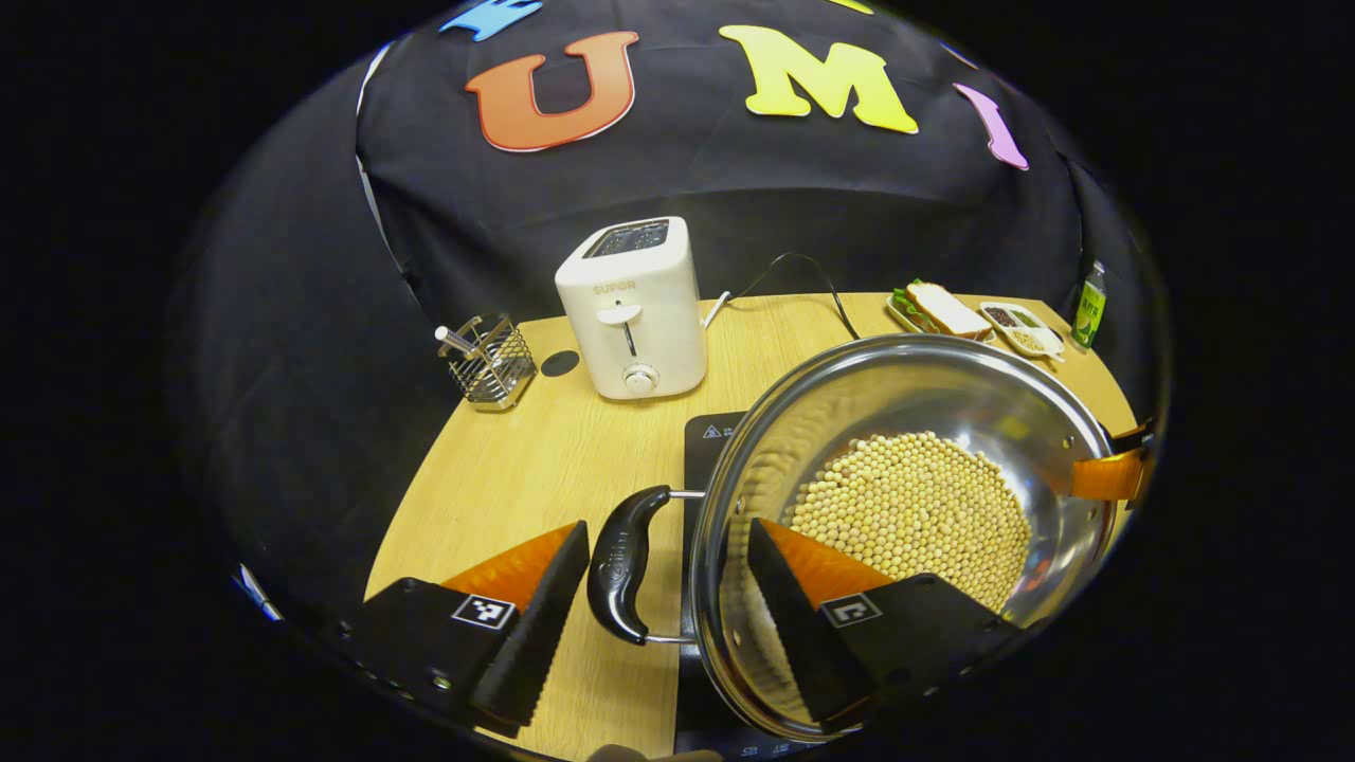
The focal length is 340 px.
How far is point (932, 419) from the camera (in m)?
0.183
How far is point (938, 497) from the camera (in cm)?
15.1
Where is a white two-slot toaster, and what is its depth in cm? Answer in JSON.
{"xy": [628, 273], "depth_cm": 24.3}
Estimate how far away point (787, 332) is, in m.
0.403
